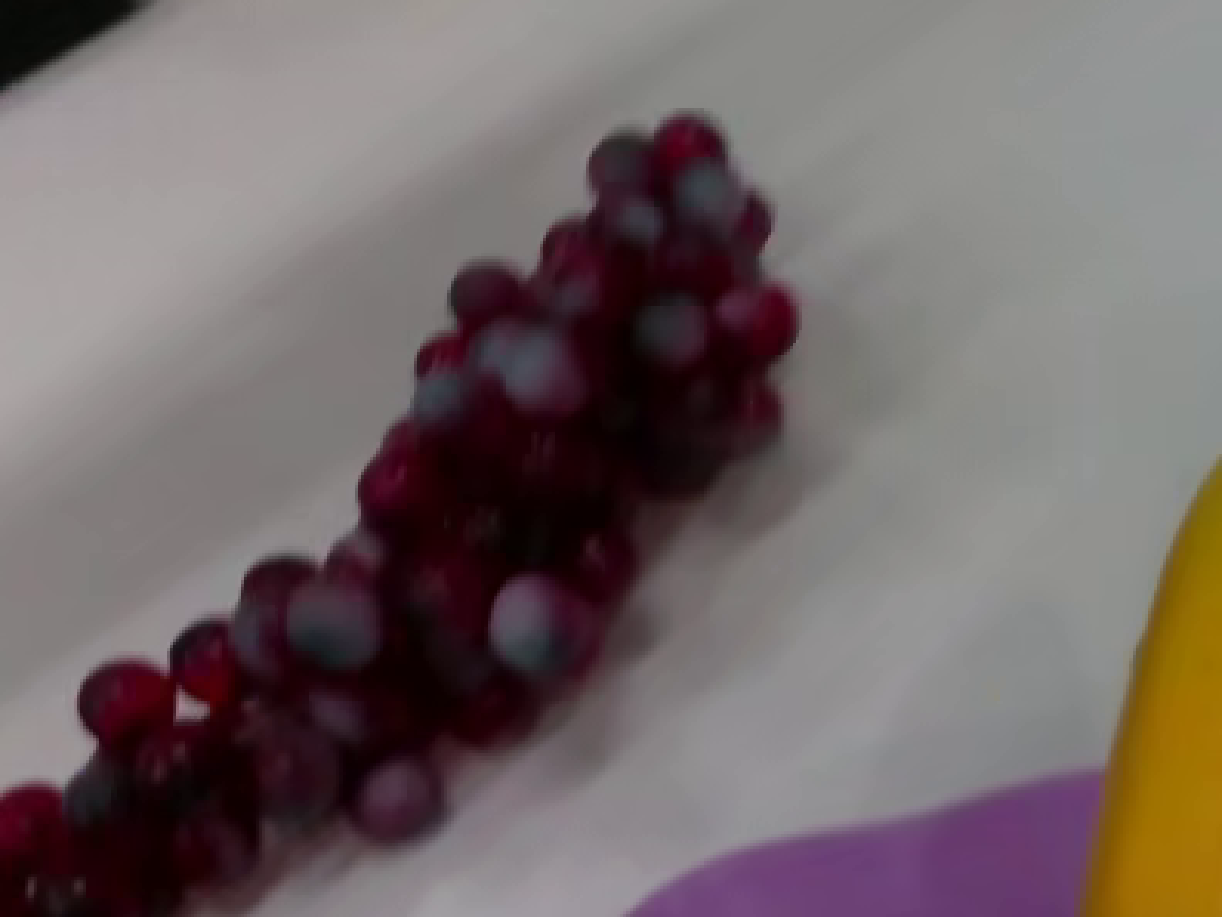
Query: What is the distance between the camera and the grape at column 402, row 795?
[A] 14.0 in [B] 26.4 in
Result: [A]
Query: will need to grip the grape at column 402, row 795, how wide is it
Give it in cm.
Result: 1.7 cm
